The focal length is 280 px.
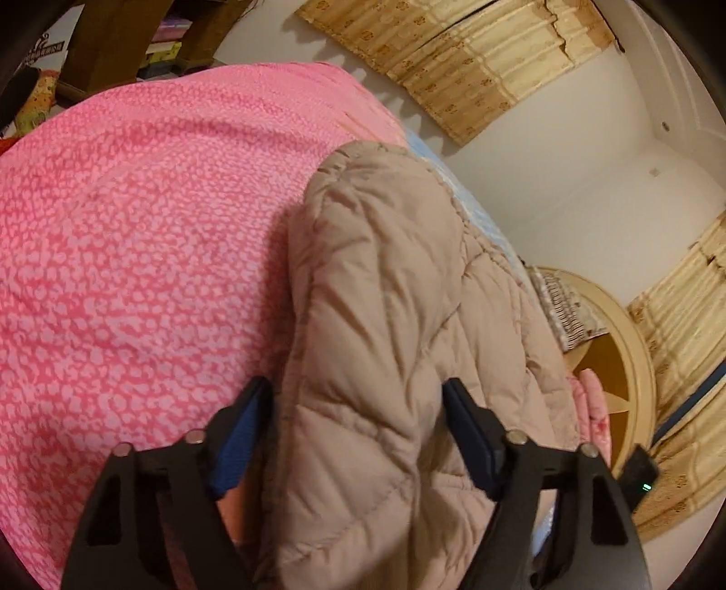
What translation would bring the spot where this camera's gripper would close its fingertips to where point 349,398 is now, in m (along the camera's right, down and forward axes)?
(-0.002, -0.007, -0.048)

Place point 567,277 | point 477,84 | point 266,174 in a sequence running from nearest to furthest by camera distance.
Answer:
point 266,174 < point 477,84 < point 567,277

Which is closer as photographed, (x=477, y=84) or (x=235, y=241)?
(x=235, y=241)

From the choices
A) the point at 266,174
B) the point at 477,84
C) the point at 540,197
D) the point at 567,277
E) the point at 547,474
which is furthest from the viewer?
the point at 540,197

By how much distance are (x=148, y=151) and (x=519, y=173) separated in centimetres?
225.0

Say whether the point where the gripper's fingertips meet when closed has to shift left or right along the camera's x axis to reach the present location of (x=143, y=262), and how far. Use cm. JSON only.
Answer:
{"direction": "left", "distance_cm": 11.1}

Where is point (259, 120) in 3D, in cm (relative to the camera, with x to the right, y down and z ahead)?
(-10.3, -20.3, 23.7)

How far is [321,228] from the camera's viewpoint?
0.354ft

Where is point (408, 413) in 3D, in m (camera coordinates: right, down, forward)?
(0.017, 0.034, 0.086)

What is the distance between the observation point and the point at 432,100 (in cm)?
133.2

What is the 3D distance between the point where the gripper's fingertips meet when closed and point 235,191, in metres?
0.155

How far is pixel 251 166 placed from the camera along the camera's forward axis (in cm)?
19.8

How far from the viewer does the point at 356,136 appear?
1.392 ft

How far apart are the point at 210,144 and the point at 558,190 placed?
244.8cm

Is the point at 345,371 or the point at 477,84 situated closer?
the point at 345,371

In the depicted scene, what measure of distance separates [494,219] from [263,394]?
2.380 meters

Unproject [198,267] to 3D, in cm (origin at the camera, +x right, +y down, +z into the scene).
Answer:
(-8.7, -2.3, 13.6)

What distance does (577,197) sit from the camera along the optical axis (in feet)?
5.165

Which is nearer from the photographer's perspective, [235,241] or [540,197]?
[235,241]

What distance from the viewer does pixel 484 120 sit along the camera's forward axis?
1378 mm

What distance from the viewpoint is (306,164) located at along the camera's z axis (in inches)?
10.16

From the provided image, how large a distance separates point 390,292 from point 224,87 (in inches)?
13.32

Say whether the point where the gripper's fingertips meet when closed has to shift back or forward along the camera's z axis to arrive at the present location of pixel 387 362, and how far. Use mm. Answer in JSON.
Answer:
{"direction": "back", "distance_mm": 42}

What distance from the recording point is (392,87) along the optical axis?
52.70 inches

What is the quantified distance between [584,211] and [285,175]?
2302 millimetres

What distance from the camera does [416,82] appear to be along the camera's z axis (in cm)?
124.6

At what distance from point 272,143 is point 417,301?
0.234m
